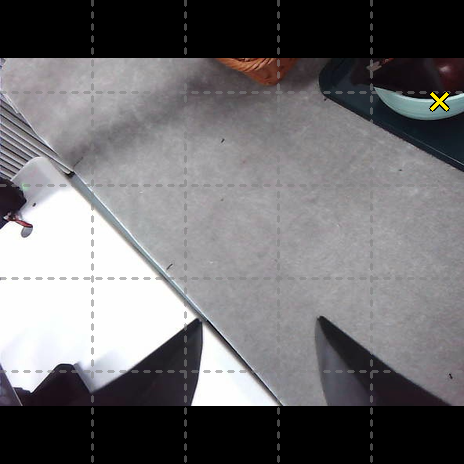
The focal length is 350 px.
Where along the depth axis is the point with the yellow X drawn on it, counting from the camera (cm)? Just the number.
28.4
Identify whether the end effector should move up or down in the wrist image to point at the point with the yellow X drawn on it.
up
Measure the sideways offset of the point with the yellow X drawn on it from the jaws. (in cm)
14.5 to the right
